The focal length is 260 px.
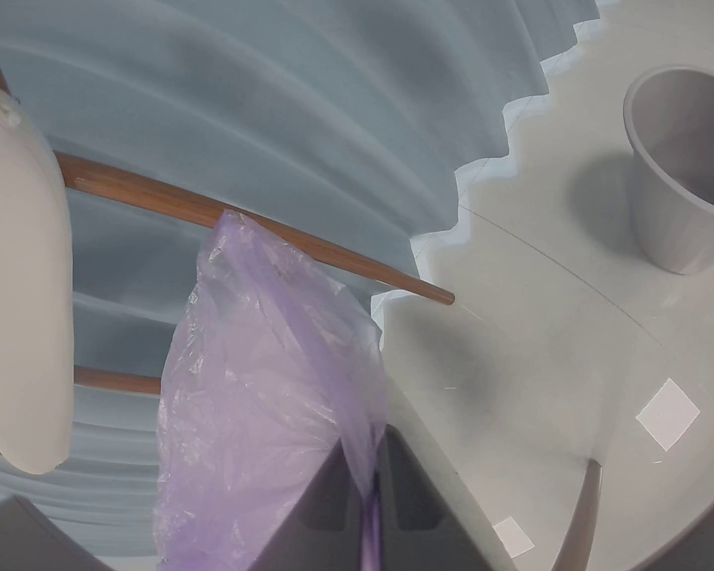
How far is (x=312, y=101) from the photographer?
27.3 centimetres

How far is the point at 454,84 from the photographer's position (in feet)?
1.121

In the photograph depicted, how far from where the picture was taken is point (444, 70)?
32.2cm

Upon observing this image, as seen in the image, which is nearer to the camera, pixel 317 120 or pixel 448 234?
pixel 317 120

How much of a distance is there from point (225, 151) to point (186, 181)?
7.2 centimetres

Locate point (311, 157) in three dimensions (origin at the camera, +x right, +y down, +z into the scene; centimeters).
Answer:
(-6.8, -19.3, 36.2)

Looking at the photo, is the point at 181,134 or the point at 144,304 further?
the point at 144,304

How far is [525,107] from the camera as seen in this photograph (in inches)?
18.63

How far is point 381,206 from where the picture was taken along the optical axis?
460 mm

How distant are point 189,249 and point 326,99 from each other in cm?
30.5

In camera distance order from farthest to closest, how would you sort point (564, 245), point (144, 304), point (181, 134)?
point (564, 245), point (144, 304), point (181, 134)

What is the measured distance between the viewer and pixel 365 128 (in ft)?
1.109

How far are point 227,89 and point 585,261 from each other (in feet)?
1.980

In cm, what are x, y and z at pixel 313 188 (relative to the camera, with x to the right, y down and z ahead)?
(-7.1, -15.7, 40.3)

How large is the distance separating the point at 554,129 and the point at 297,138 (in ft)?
1.857

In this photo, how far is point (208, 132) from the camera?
28.9 cm

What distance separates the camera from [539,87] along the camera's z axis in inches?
16.05

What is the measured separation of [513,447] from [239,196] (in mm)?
589

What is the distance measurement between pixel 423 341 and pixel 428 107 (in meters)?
0.470

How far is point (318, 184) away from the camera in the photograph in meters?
0.407

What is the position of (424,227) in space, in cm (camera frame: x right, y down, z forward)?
(13.9, -12.0, 51.5)

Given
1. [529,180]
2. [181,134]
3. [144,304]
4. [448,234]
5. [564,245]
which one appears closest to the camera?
[181,134]
